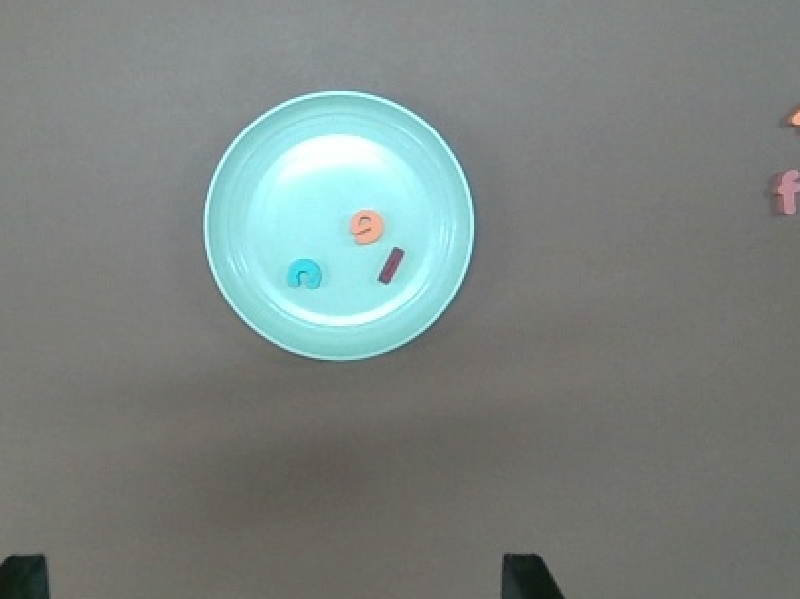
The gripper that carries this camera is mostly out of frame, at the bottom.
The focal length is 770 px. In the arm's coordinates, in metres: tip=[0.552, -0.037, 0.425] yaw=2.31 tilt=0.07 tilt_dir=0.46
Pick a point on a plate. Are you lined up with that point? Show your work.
Plate: pixel (340, 204)
Where the gripper would land: (323, 279)
Error right in the picture ≈ 0.014 m
Error up in the picture ≈ 0.056 m
Picture right, in the arm's axes = (cos(yaw), sin(yaw)) = (cos(2.31), sin(2.31)) = (-0.674, 0.739)
Picture up, in the arm's axes = (-sin(yaw), cos(yaw)) = (-0.739, -0.674)
Move = error right * picture right + error up * picture up = 0.014 * (-0.674, 0.739) + 0.056 * (-0.739, -0.674) = (-0.051, -0.027) m
Goal = tip + move = (0.552, -0.037) + (-0.051, -0.027) = (0.501, -0.064) m
Length of the move = sqrt((-0.051)^2 + (-0.027)^2) = 0.058 m
Lined up (within 0.02 m)? 0.058 >= 0.02, so no
